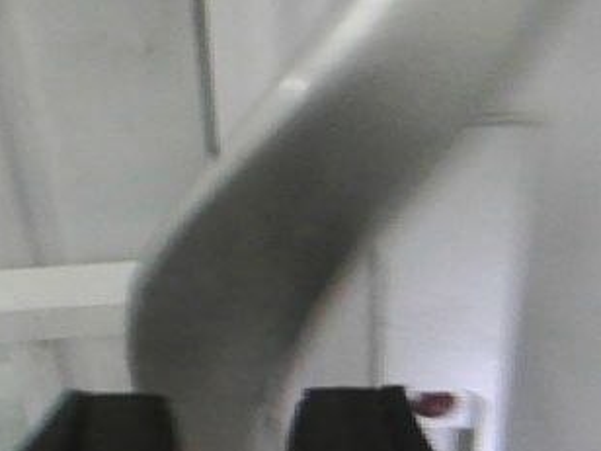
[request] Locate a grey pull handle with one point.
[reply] x=361, y=151
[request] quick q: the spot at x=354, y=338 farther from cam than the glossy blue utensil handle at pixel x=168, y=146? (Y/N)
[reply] Not in view.
